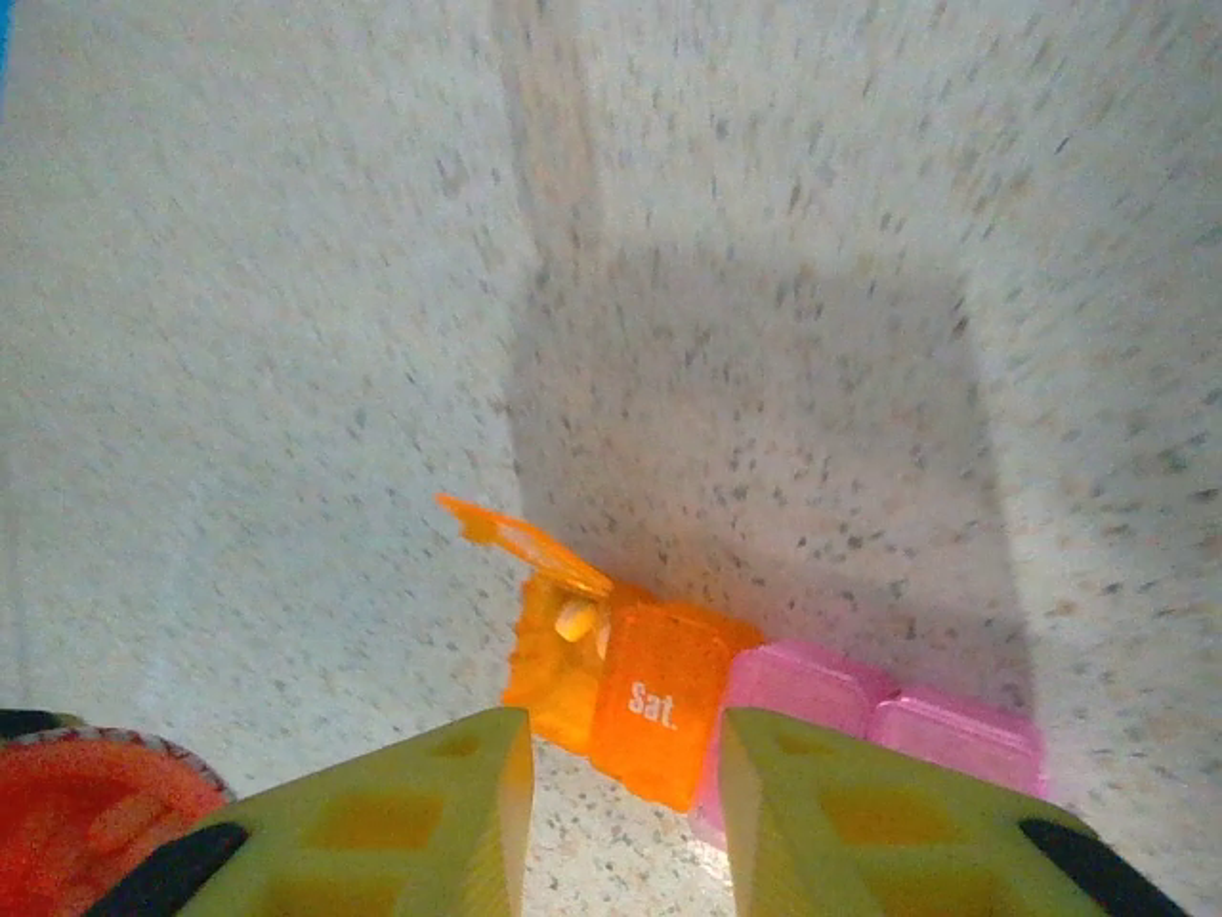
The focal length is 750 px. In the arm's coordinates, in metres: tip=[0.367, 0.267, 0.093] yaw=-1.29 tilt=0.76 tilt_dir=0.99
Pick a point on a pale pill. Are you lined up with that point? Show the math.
Pale pill: pixel (575, 619)
Spot straight below the gripper: (794, 666)
Error right in the picture ~ -0.061 m
Error up in the picture ~ 0.005 m
Picture right, in the arm's axes = (cos(yaw), sin(yaw)) = (cos(-1.29), sin(-1.29)) = (0.277, -0.961)
Picture up, in the arm's axes = (-sin(yaw), cos(yaw)) = (0.961, 0.277)
Move = error right * picture right + error up * picture up = -0.061 * (0.277, -0.961) + 0.005 * (0.961, 0.277) = (-0.012, 0.060) m
Target = tip + move = (0.367, 0.267) + (-0.012, 0.060) = (0.355, 0.327) m
Length of the move = sqrt((-0.012)**2 + 0.060**2) = 0.061 m
Lined up (within 0.02 m)? 0.061 >= 0.02, so no
